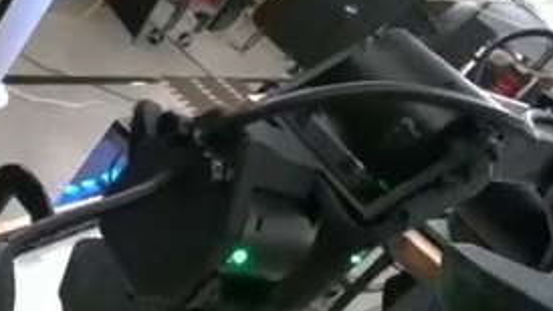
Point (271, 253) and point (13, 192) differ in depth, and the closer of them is point (271, 253).
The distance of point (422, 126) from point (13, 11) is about 2474 mm.
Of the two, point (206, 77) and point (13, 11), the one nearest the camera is point (13, 11).
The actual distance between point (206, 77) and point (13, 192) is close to 3928 mm.
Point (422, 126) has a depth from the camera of 268 mm.
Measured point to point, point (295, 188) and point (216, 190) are 34 mm apart.
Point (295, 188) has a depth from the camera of 248 mm.
